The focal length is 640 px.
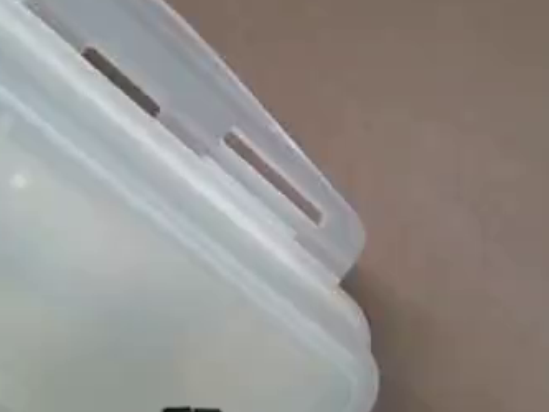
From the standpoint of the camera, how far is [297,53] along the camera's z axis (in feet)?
0.927

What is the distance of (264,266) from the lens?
18.9 cm

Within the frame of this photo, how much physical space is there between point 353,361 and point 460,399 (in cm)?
15.5

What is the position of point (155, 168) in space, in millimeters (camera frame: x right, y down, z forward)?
(-31, -9, 163)

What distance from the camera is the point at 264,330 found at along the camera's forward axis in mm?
254

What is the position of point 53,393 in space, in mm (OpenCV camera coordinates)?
(-99, 84, 277)

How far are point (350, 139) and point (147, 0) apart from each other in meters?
0.108

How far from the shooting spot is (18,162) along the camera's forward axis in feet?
0.826

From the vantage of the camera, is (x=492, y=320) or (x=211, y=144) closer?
(x=211, y=144)

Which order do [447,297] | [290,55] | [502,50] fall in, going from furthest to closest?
[447,297] > [502,50] > [290,55]

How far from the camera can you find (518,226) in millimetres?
333

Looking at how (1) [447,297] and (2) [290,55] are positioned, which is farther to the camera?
(1) [447,297]

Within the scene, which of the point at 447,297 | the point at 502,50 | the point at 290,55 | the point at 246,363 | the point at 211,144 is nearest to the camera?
the point at 211,144

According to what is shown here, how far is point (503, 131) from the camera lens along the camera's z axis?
0.319 meters

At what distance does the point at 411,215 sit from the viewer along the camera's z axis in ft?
1.032

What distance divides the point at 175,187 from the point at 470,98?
0.626 feet

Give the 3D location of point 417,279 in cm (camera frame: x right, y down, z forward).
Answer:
(7.1, 3.7, 32.3)

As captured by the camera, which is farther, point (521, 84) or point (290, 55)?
point (521, 84)

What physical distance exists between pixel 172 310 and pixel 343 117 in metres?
0.116

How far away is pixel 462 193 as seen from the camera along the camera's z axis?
32.0cm

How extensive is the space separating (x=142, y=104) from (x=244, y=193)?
3.6 cm

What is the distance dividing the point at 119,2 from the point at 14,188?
12.6 centimetres

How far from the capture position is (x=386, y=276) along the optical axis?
0.318 metres
